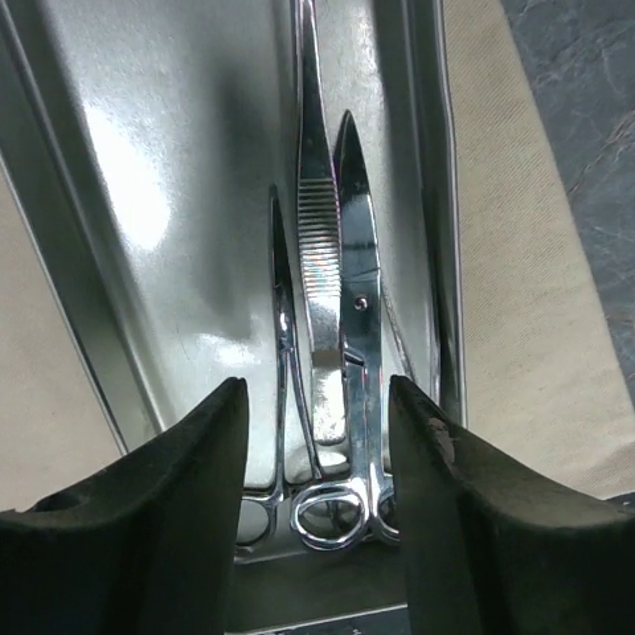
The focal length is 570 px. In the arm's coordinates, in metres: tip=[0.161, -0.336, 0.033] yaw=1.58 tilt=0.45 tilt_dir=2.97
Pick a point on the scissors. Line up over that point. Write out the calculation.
Scissors: pixel (359, 492)
Spot straight below the gripper: (312, 362)
Error right in the picture ≈ 0.015 m
Error up in the picture ≈ -0.051 m
Picture right, in the arm's axes = (cos(yaw), sin(yaw)) = (cos(1.58), sin(1.58)) = (-0.009, 1.000)
Picture up, in the arm's axes = (-sin(yaw), cos(yaw)) = (-1.000, -0.009)
Move = error right × picture right + error up × picture up = 0.015 × (-0.009, 1.000) + (-0.051) × (-1.000, -0.009) = (0.051, 0.015) m
New position = tip + move = (0.161, -0.336) + (0.051, 0.015) = (0.212, -0.321) m
Distance to move = √(0.051² + 0.015²) = 0.053 m
Lined up to begin with (within 0.02 m)? 0.053 ≥ 0.02, so no
